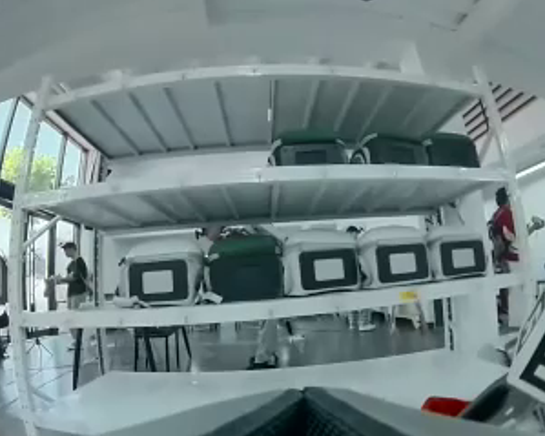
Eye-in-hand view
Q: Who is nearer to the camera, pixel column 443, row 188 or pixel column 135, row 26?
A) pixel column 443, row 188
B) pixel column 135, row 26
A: A
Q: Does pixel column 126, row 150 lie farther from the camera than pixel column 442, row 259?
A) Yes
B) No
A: A
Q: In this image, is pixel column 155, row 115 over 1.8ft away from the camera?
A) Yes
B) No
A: A
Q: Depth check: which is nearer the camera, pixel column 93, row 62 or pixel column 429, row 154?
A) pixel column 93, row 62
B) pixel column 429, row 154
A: B
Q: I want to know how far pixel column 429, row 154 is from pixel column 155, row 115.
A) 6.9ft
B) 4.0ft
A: B
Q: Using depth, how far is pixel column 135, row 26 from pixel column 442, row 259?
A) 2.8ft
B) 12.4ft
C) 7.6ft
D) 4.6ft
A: C
